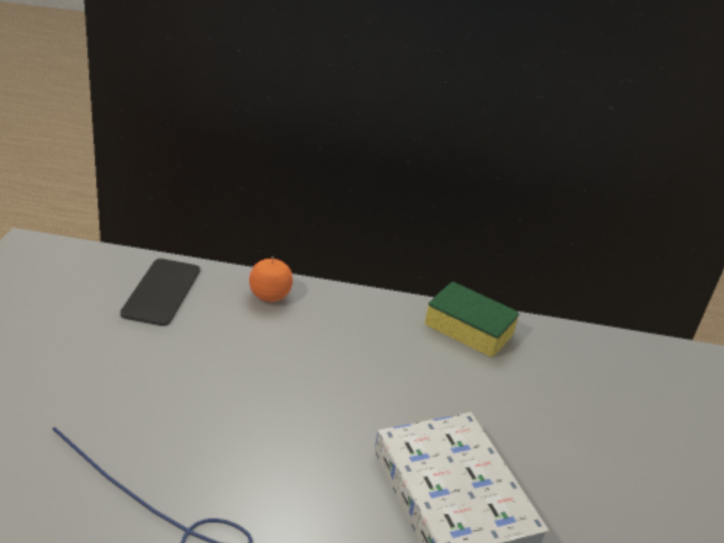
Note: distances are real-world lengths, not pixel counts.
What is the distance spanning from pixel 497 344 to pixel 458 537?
0.335 metres

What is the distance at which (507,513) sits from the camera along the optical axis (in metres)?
0.837

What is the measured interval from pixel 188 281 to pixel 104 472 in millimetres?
347

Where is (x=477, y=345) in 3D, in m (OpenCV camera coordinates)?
(0.154, 0.099, 1.096)

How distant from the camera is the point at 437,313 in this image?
1.111m

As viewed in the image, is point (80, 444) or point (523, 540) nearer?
point (523, 540)

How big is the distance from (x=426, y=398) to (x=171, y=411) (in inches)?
12.09

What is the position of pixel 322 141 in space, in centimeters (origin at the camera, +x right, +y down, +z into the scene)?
(-7.0, -22.9, 144.3)

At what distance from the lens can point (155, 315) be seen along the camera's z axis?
106.9 cm

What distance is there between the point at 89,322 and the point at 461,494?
1.721 ft

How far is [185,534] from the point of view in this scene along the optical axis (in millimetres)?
803

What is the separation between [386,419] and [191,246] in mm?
758

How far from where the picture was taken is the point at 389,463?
0.889 m

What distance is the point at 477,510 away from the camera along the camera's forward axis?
83.5 centimetres

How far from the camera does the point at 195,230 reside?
1.577 metres

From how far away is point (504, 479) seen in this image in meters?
0.873

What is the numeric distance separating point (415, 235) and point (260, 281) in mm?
492

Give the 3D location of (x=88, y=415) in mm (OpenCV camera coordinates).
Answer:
(-308, 162, 921)

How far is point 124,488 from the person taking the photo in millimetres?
840
